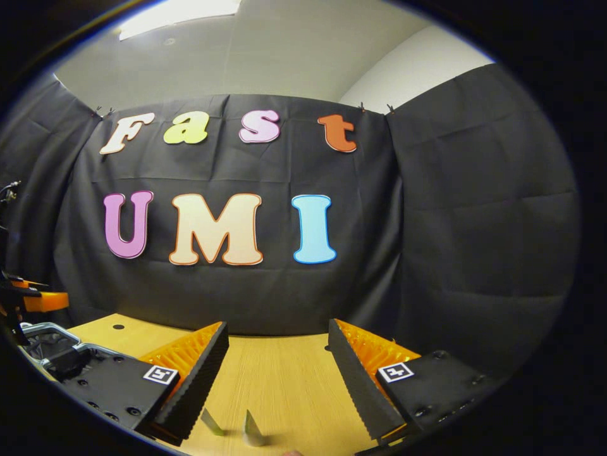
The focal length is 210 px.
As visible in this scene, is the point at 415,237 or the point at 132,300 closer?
the point at 132,300

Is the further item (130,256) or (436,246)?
(436,246)

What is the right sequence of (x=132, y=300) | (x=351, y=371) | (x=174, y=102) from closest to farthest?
1. (x=351, y=371)
2. (x=132, y=300)
3. (x=174, y=102)

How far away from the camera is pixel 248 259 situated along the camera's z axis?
2.352 feet

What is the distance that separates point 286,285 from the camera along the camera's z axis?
735 millimetres

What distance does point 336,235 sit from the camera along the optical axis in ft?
2.678

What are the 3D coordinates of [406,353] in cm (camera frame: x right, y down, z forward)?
(6.7, 8.6, 8.9)

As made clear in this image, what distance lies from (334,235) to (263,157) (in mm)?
472

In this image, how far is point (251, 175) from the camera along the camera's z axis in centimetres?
76.7

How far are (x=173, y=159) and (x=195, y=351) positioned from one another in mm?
880

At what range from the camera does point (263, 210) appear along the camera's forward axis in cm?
76.0

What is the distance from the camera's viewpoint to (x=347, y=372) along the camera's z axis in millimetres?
94

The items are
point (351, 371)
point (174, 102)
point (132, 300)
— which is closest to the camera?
point (351, 371)

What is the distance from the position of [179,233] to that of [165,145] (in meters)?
0.475

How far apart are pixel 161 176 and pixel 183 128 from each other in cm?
30.0

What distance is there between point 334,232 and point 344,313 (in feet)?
1.297

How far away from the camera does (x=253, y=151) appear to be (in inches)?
30.91

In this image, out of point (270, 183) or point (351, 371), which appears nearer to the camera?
point (351, 371)

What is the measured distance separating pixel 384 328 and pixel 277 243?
2.312 feet

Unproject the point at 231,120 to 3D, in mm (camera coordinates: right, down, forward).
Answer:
(-324, -581, 783)

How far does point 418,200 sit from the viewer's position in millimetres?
852

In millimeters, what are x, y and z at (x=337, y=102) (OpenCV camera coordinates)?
(443, -1644, 1895)

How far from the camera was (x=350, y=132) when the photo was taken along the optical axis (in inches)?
37.23
